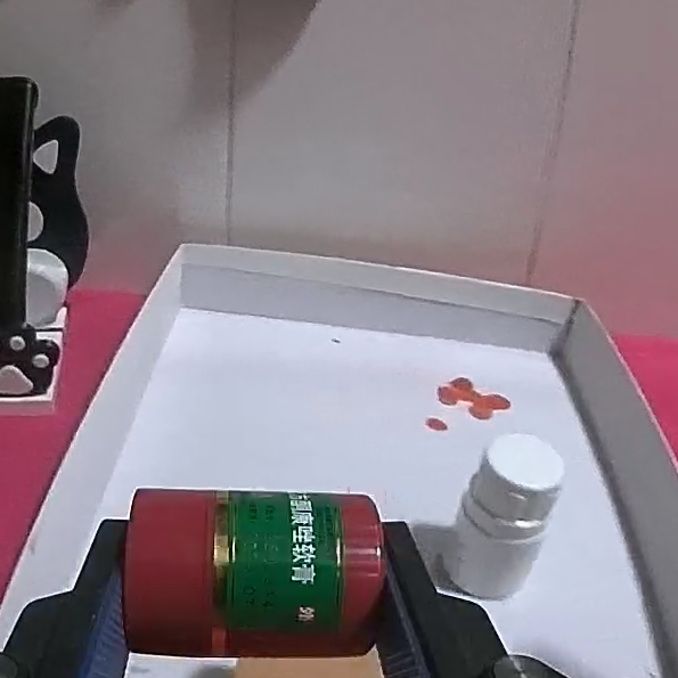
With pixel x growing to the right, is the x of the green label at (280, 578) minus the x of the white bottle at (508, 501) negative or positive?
Negative
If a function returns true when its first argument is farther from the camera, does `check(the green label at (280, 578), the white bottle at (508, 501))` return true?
No
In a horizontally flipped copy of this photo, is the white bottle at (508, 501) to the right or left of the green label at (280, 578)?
Left
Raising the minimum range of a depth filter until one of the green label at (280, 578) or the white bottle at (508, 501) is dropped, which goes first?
The green label
